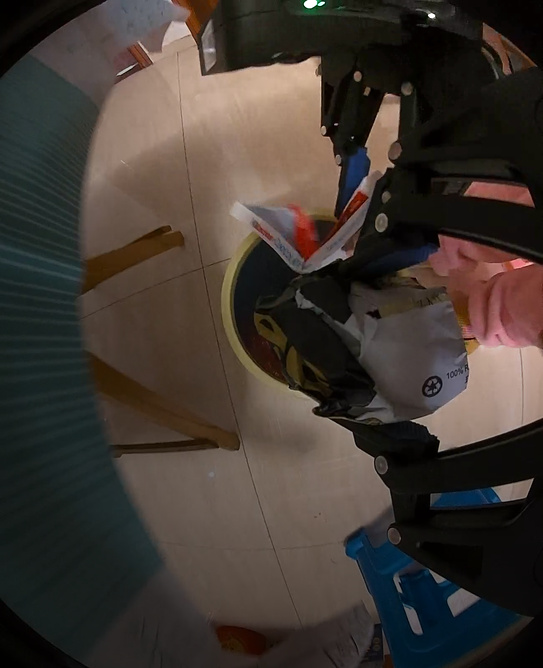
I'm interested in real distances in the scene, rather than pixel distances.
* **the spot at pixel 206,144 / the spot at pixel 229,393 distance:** 28.3 in.
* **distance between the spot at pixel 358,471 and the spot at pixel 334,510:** 5.2 in.
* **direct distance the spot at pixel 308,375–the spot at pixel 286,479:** 22.4 in.
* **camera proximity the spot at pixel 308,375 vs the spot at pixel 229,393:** The spot at pixel 308,375.
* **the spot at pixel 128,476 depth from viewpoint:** 26.1 in.
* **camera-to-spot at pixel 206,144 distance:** 23.5 in.
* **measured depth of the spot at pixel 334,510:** 21.4 in.
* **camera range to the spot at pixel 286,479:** 22.3 in.
